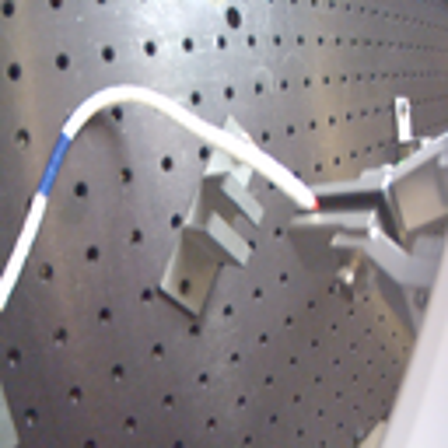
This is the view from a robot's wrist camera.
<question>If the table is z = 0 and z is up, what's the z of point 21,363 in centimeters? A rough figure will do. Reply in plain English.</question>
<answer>Its height is 0 cm.</answer>
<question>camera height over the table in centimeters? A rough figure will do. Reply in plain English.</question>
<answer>The camera is at 18 cm.</answer>
